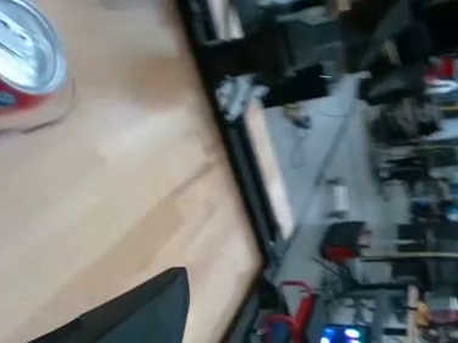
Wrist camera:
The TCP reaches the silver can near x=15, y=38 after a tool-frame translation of 0.16 m to the left, 0.07 m up and 0.14 m forward.
